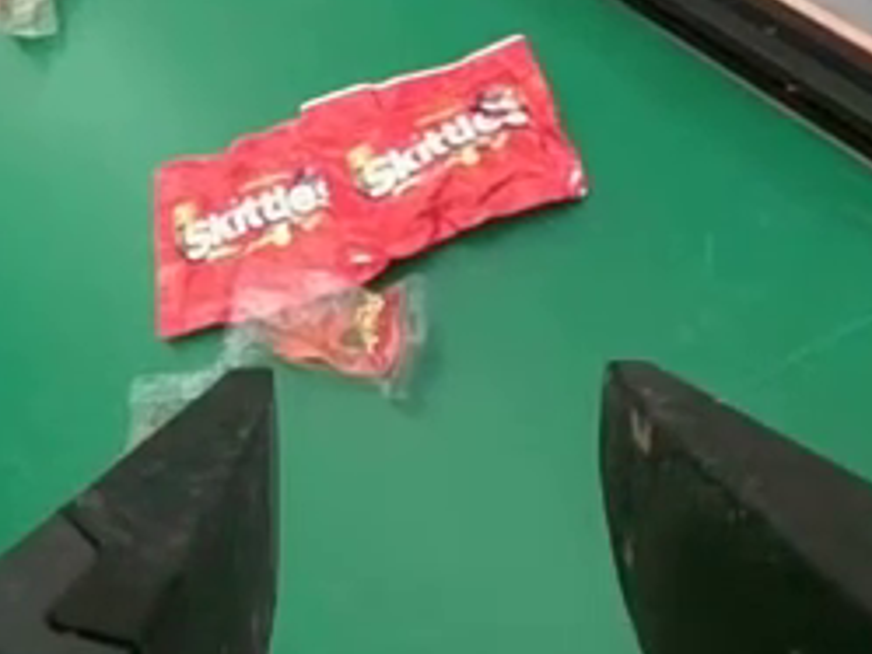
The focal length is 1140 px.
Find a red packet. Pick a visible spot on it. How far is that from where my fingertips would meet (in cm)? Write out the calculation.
Where the fingertips would meet: at (435, 429), depth ≈ 10.9 cm
Red packet: at (450, 138), depth ≈ 38.0 cm
Ahead = object depth - fingertip depth = 38.0 - 10.9 = 27.1 cm
Right of the fingertips ≈ 3.1 cm
Down from the fingertips ≈ -5.1 cm
Total distance = √(ahead² + right² + down²) = √(27.1² + 3.1² + (-5.1)²) = 27.7 cm
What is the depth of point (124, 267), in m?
0.410
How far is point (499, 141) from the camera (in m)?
0.373
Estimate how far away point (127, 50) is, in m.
0.467
